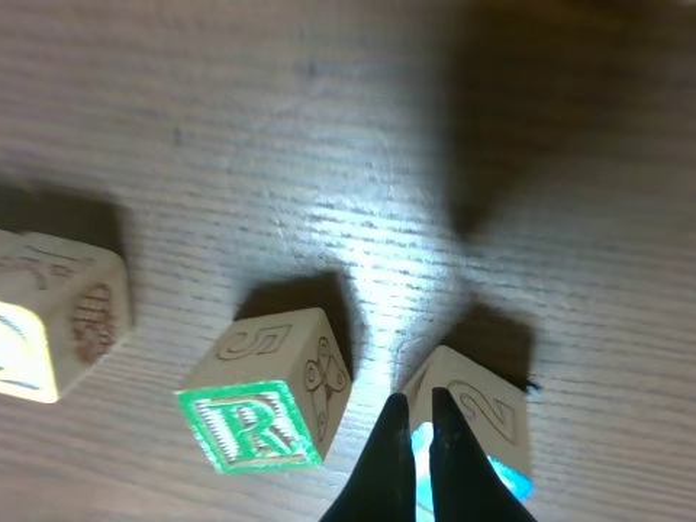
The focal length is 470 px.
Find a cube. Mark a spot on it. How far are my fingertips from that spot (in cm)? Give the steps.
Where the fingertips would meet: at (405, 431), depth ~ 9.5 cm
Cube: at (263, 398), depth ~ 10.8 cm
Forward = object depth - fingertip depth = 10.8 - 9.5 = 1.3 cm
Right of the fingertips ~ -3.3 cm
Down from the fingertips ~ -0.3 cm
Distance = sqrt(forward**2 + right**2 + down**2) = sqrt(1.3**2 + (-3.3)**2 + (-0.3)**2) = 3.6 cm
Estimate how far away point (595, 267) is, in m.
0.115
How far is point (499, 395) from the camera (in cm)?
12.4
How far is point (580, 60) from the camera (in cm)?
9.5
